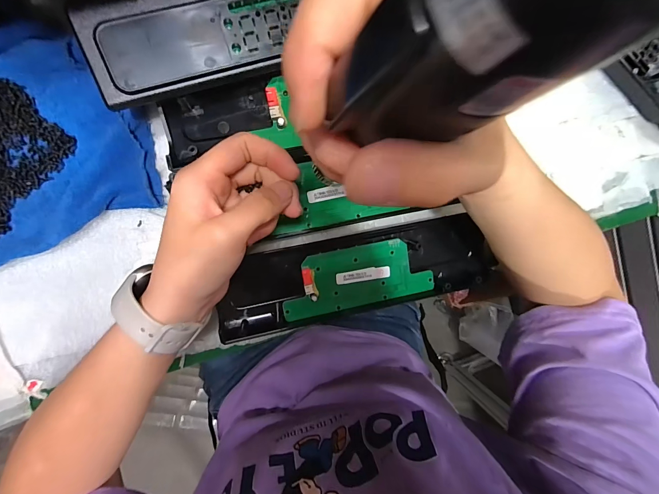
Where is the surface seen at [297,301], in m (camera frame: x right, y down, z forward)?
(-0.028, 0.047, 0.279)

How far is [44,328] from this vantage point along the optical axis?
0.254 meters

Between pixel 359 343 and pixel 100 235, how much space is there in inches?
12.87

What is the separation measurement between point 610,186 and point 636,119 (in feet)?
0.230

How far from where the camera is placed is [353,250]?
0.914 feet

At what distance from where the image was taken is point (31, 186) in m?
0.244

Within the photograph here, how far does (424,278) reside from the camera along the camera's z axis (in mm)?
293

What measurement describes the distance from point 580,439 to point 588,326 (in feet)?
0.265

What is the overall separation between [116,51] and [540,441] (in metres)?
0.372

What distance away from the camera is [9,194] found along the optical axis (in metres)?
0.241

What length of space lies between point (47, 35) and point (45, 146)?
3.11 inches

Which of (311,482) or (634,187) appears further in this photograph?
(634,187)

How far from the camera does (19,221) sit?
0.245 meters

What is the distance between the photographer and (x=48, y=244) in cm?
24.1

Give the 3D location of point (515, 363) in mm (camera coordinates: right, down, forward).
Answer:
(163, 103, 280)

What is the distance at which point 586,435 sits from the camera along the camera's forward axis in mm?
201

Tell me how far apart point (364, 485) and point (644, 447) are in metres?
0.177

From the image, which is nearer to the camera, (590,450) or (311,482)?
(590,450)

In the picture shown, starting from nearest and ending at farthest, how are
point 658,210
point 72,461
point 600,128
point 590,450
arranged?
point 590,450
point 72,461
point 600,128
point 658,210

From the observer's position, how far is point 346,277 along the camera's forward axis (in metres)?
0.281

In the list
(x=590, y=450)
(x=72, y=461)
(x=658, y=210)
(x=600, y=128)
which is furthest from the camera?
(x=658, y=210)

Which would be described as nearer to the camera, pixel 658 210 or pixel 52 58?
pixel 52 58

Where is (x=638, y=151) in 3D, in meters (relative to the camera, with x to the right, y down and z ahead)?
(0.311, -0.096, 0.322)
